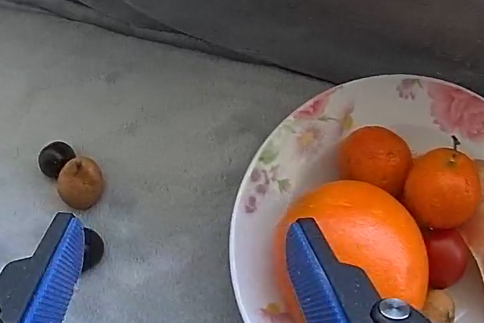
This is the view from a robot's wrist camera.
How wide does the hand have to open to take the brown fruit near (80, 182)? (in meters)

0.028

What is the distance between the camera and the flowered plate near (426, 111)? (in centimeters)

20.7

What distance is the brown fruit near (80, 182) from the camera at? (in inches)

9.0

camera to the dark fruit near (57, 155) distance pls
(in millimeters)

248

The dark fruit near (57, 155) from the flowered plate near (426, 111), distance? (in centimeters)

21.4

